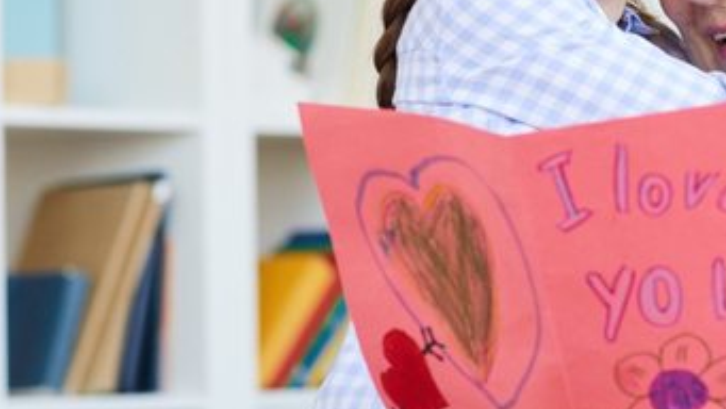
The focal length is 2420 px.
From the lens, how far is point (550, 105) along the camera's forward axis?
1.52 m

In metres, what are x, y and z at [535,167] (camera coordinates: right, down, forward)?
(0.09, -0.02, 1.21)

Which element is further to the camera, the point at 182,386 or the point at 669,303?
the point at 182,386

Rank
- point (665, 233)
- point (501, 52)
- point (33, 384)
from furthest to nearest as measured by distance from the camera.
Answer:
point (33, 384)
point (501, 52)
point (665, 233)

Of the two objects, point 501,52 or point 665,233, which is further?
point 501,52

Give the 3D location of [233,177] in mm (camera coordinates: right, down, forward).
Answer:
(-206, -43, 3882)

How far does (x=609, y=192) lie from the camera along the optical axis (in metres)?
1.20

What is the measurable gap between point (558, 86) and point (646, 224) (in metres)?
0.33

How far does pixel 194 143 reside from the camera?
386cm

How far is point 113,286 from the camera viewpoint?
12.6 ft

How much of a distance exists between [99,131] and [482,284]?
2785 millimetres

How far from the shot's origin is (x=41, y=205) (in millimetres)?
4040

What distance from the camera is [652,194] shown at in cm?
120

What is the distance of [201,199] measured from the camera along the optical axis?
3863 mm

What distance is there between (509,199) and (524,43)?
1.06ft

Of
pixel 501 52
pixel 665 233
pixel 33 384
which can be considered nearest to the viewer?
pixel 665 233

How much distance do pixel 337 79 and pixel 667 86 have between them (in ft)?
8.51

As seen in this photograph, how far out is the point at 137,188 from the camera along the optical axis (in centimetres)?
385

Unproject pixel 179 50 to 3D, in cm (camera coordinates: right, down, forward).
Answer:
(-29, -25, 388)

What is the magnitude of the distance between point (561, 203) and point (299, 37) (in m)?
2.91

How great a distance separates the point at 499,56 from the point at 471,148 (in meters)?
0.33

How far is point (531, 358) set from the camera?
4.10 ft

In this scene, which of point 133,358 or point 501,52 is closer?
point 501,52
